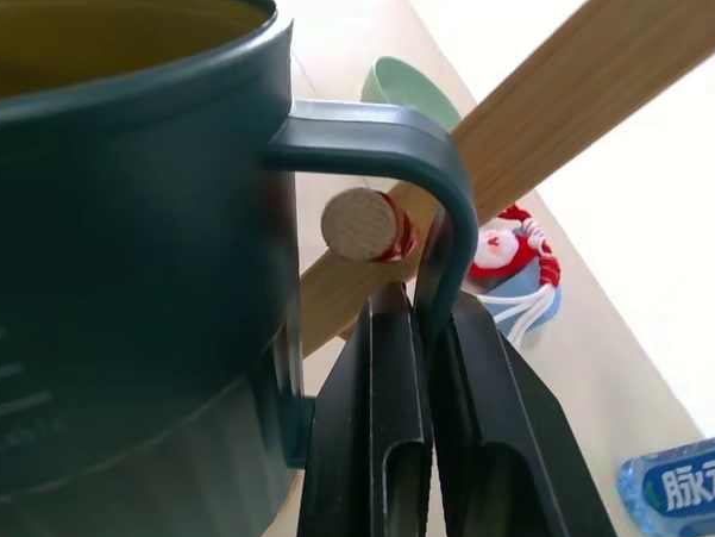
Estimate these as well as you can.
Determine the distance from the point at x=302, y=126 to the point at x=629, y=101. Report lengths in centimeters. Roughly is fine. 7 centimetres
From where this photo was taken, how far away is the point at x=307, y=463, in centimeters? Roughly is fine. 6 centimetres
Which of the point at x=320, y=163 and the point at x=614, y=105 is at the greater distance from the camera? the point at x=614, y=105
Who's farther from the camera here, the point at x=629, y=101 or the point at x=302, y=126? the point at x=629, y=101
Are the camera and the point at x=225, y=16 separated by more than 5 centimetres? True or false? true
